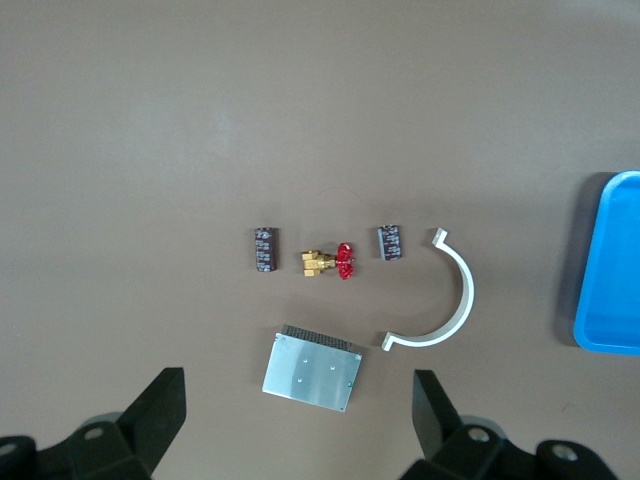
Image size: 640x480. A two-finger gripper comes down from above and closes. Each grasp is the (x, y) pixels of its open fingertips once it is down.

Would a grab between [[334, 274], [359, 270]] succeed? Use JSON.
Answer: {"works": true}

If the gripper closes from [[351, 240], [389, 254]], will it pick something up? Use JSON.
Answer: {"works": false, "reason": "finger_hits_object"}

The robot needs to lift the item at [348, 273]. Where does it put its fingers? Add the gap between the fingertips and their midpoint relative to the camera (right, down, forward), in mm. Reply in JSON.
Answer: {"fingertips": [[331, 259], [357, 257]], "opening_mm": 39, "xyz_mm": [31, 21, 566]}

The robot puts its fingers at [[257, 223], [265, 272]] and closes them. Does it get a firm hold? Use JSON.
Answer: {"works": true}

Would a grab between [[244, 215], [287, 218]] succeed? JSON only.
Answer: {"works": false, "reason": "misses"}

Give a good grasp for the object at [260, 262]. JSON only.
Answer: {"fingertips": [[252, 249], [282, 247]]}

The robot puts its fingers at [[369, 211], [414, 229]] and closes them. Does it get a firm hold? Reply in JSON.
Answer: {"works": false, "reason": "slips"}

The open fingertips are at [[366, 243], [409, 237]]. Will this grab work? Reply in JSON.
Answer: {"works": true}

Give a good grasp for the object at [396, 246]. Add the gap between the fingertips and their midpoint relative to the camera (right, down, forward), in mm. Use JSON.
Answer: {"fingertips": [[371, 242], [404, 238]], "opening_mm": 47, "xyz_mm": [95, -5, 569]}

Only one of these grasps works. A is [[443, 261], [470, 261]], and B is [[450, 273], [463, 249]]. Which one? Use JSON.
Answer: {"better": "B", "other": "off_balance"}

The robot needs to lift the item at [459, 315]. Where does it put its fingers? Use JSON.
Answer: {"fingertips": [[441, 307], [472, 322]]}

